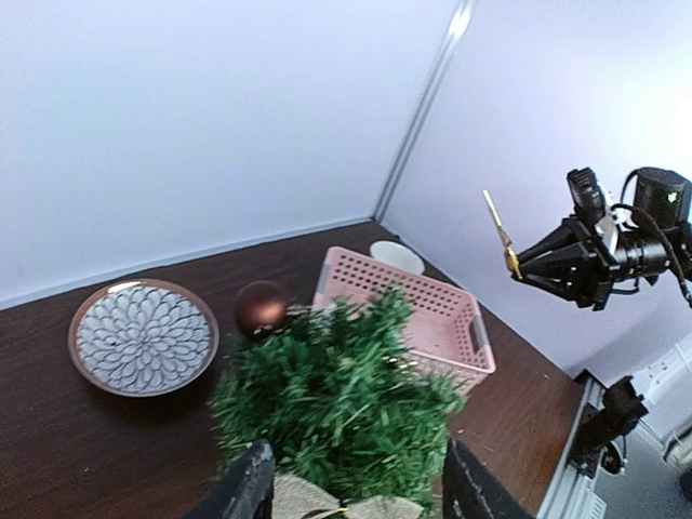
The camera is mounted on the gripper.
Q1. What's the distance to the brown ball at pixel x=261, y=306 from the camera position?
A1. about 26.0 cm

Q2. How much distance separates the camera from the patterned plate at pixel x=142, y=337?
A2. about 43.8 cm

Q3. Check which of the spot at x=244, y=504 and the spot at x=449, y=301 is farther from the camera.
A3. the spot at x=449, y=301

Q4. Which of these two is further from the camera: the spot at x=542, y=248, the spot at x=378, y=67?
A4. the spot at x=378, y=67

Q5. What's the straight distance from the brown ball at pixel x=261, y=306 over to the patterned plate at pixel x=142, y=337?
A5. about 29.5 cm

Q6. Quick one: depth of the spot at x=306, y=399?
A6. about 19.3 cm

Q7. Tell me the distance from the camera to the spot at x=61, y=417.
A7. about 30.8 cm

